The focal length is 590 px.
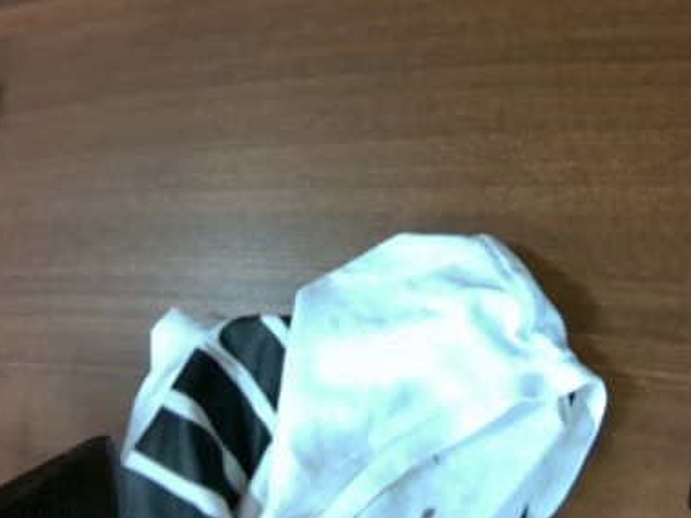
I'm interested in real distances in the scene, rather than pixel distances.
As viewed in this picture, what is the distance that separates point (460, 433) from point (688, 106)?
17.5 cm

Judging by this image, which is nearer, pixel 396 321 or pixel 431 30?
pixel 396 321

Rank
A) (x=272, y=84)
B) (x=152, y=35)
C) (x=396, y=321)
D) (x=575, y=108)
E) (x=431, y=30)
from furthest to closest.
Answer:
(x=152, y=35), (x=272, y=84), (x=431, y=30), (x=575, y=108), (x=396, y=321)

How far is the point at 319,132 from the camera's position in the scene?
1.099 ft

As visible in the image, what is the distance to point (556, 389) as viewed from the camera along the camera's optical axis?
0.222 m

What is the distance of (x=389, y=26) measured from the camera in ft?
1.083

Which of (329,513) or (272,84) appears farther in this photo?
(272,84)

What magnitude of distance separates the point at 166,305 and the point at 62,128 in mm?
170

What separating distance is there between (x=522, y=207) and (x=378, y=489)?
14.0 centimetres

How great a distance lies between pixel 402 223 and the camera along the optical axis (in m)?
0.299

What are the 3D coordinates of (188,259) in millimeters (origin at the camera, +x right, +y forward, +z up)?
(-89, 357, 0)

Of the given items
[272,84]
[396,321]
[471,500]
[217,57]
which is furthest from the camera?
[217,57]

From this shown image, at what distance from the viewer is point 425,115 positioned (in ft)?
1.005

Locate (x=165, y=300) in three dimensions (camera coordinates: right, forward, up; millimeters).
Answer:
(-103, 358, -24)

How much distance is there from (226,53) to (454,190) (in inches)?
7.23

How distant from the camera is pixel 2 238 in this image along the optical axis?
43.8cm

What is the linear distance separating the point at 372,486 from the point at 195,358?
4.08 inches

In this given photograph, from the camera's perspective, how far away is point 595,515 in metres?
0.229

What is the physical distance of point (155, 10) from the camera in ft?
1.385

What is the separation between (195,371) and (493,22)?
227mm

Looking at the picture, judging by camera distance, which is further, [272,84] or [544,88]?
[272,84]

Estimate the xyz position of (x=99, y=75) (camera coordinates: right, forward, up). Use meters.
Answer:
(-0.169, 0.433, 0.128)

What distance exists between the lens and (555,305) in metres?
0.255
